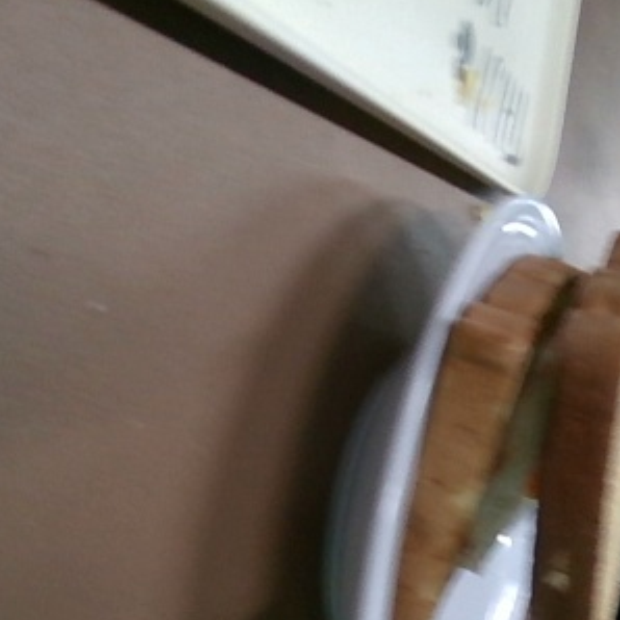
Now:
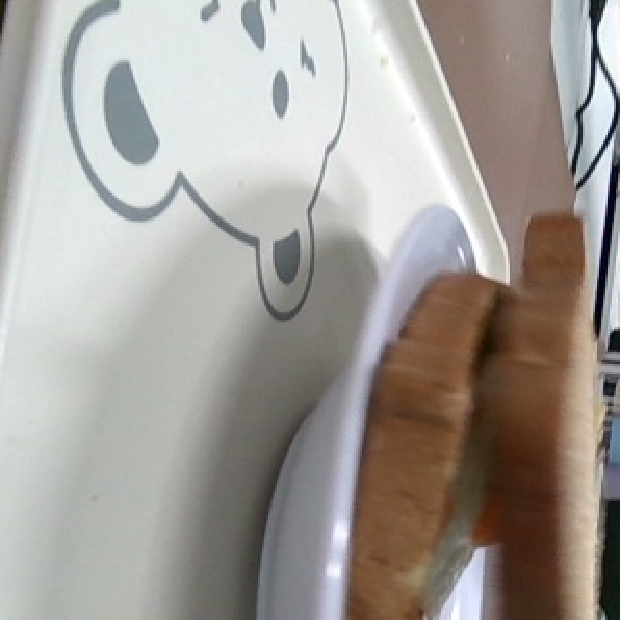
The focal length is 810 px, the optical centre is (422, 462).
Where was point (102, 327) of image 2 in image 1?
out of view
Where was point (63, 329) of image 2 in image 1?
out of view
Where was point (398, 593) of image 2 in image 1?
moved
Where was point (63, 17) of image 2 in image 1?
out of view
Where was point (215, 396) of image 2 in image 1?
out of view
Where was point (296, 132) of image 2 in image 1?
out of view
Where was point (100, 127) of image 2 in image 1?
out of view
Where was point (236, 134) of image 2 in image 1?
out of view
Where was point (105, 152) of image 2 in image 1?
out of view
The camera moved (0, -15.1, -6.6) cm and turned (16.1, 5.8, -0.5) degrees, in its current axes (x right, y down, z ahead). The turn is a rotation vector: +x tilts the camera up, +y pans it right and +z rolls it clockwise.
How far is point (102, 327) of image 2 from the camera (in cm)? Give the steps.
Same point in image 1: out of view, so can't triangulate
Depth: about 14.1 cm
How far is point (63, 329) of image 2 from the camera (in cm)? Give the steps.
Same point in image 1: out of view, so can't triangulate
Depth: about 13.1 cm
